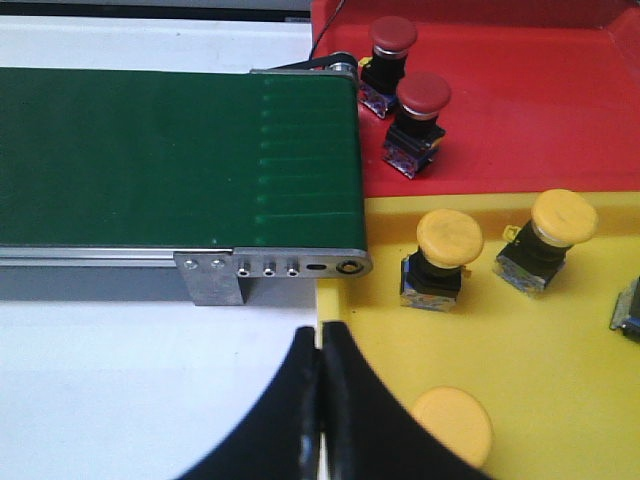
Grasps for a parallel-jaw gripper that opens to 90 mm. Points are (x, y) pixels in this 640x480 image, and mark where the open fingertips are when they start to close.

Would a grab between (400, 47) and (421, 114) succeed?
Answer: No

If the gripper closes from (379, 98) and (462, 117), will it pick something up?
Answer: Yes

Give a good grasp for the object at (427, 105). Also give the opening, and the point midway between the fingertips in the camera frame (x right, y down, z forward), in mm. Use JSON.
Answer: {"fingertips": [[377, 112], [456, 129]], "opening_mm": 60, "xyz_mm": [75, -81, 371]}

